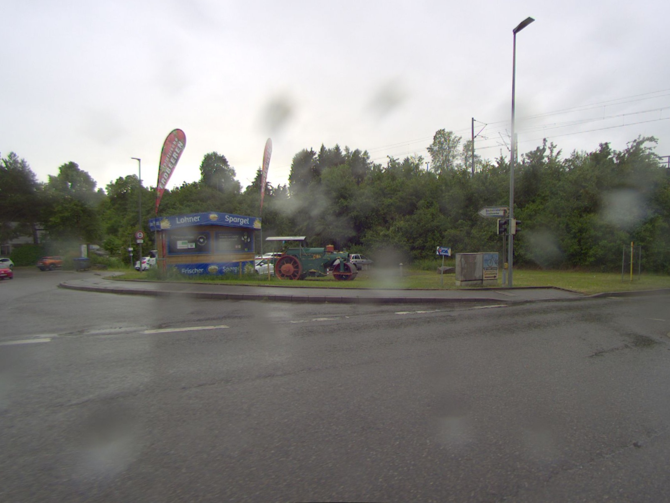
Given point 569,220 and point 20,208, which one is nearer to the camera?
point 569,220

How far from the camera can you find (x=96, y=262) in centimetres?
4374

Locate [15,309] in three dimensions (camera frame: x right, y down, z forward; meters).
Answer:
(-7.38, 1.28, 9.63)

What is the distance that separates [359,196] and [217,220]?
25.9 metres

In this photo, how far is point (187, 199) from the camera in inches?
3062

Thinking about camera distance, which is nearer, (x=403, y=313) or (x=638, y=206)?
(x=403, y=313)

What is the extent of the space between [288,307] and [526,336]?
18.9ft

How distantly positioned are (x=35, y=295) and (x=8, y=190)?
174ft

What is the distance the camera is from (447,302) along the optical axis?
13112 millimetres

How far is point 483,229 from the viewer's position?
3337 cm

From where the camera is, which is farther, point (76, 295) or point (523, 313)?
point (76, 295)

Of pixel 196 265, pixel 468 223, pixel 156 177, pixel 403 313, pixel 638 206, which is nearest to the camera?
pixel 403 313

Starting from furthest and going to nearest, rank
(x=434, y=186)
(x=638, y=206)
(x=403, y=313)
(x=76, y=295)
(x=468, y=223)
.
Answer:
(x=434, y=186)
(x=468, y=223)
(x=638, y=206)
(x=76, y=295)
(x=403, y=313)

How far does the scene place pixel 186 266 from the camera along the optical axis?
60.0ft

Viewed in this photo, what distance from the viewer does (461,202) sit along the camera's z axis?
1449 inches

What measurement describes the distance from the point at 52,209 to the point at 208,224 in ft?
161

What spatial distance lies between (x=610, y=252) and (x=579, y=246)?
257 centimetres

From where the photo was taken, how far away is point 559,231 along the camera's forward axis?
30803mm

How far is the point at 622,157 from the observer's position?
112ft

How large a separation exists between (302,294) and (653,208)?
102 feet

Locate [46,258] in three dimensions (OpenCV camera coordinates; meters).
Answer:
(-32.96, 0.82, 47.55)

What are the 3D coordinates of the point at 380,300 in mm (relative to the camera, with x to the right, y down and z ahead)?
(1401, 1450, 12625)

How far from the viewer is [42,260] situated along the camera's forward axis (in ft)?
156
